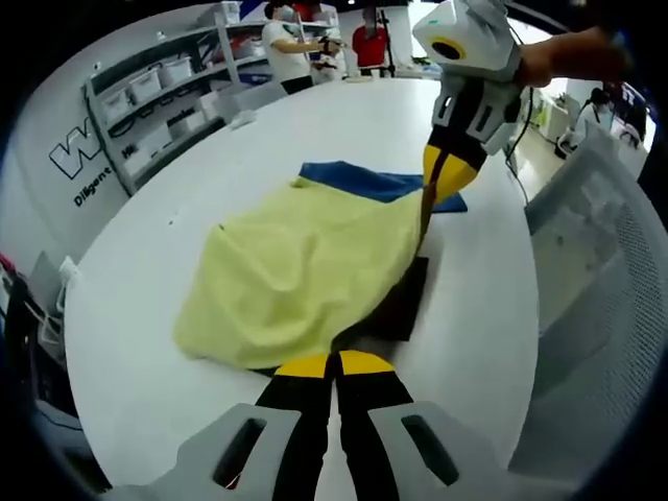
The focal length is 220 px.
Relative to the camera, the spot at (x=304, y=277) sits at a depth of 18.5 cm.
Relative to the camera, the spot at (x=257, y=162) sits at a depth of 45.3 cm.
Relative to the camera, the spot at (x=324, y=120) sits at a depth of 59.8 cm.
Relative to the camera, the spot at (x=469, y=160) sits at a depth of 14.8 cm.
Relative to the camera, the spot at (x=284, y=234) sits at a depth of 22.2 cm.
Relative to the camera, the spot at (x=317, y=184) sits at a depth of 30.7 cm.
The distance between the camera and the spot at (x=192, y=356) comes out to 17.7 cm.
